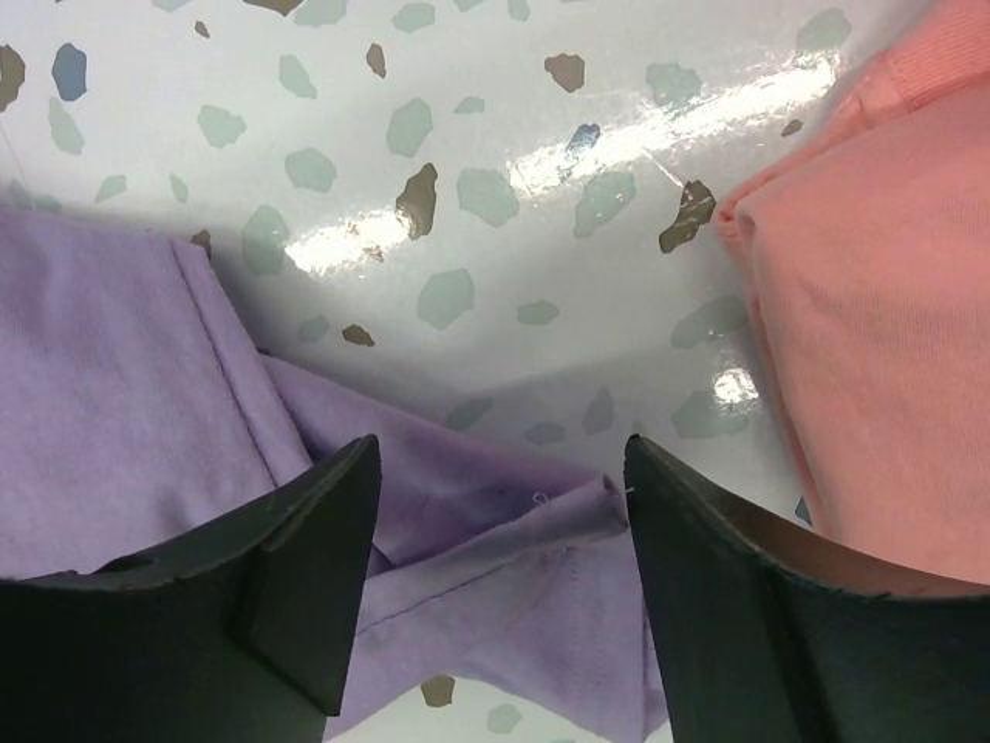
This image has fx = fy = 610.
**do i go right to grab the lavender cloth located at (146, 421)? Yes or no?**
no

**How far away does the lavender cloth located at (146, 421) sit from the point where this was shot?**
From the viewpoint of this photo, the lavender cloth located at (146, 421) is 15 cm away.

